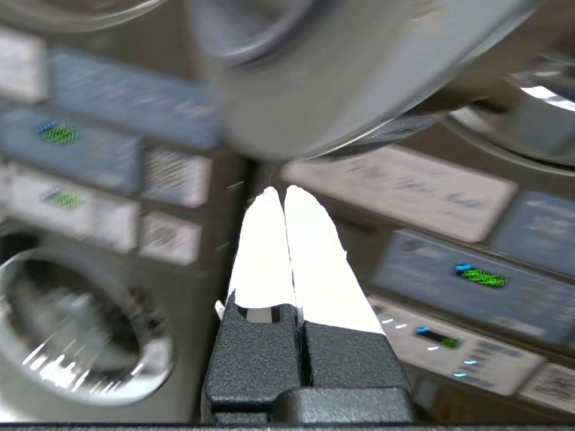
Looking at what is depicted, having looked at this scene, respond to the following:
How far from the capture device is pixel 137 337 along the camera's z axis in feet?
2.882

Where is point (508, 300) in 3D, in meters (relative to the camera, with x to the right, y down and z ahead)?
(0.315, 0.123, 0.588)

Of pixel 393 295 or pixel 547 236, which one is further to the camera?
pixel 393 295

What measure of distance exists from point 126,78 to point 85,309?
1.871ft

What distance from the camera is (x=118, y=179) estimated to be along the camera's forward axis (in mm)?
656

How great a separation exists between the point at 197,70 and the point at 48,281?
0.628m

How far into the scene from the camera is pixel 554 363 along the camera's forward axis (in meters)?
0.632

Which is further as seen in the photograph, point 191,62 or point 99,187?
point 99,187

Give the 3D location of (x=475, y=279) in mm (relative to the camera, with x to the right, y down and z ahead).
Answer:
(266, 91, 583)

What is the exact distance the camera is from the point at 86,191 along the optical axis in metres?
0.681

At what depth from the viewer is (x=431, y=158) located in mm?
516

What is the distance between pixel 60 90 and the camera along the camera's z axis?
591mm

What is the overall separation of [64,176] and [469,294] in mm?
698

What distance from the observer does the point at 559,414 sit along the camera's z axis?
67.7 cm

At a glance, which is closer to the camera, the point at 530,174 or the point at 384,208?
the point at 530,174

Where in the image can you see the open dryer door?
[345, 83]

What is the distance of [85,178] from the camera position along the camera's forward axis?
666mm

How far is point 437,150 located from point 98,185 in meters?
0.550
